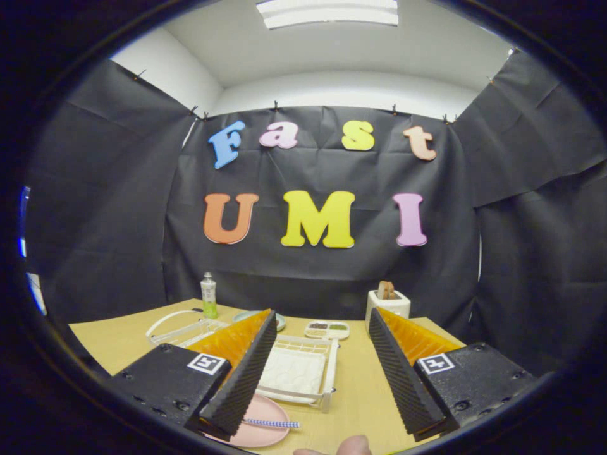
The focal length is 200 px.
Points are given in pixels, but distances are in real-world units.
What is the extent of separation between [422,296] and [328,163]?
92.6 centimetres

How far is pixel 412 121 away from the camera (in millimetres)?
1035

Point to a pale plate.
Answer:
(279,321)

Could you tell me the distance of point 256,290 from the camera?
36.15 inches

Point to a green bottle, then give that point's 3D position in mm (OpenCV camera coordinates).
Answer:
(208, 296), at (-362, 291, 665)

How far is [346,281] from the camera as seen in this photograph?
883mm

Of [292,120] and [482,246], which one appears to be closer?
[482,246]

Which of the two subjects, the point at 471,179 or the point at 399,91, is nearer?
the point at 471,179

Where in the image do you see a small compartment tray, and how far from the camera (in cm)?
[327, 329], 63.7 cm

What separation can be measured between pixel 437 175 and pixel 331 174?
1.989ft

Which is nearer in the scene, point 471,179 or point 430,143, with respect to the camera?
point 471,179

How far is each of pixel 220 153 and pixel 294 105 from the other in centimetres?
64.6

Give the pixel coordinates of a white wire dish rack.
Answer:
(180, 325)

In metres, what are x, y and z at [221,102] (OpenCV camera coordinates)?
(-0.747, -1.232, 1.323)

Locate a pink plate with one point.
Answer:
(258, 433)

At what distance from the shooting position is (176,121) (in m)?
0.937

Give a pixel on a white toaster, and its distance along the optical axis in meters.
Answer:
(387, 304), 0.528 meters

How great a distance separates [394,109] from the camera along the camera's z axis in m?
1.072

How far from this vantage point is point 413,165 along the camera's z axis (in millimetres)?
971

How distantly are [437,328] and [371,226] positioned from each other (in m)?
0.609

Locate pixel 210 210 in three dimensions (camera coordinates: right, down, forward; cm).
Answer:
(-50.1, -10.8, 101.5)

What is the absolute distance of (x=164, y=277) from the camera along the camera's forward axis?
93.9 centimetres

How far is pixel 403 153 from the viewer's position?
99.4 centimetres
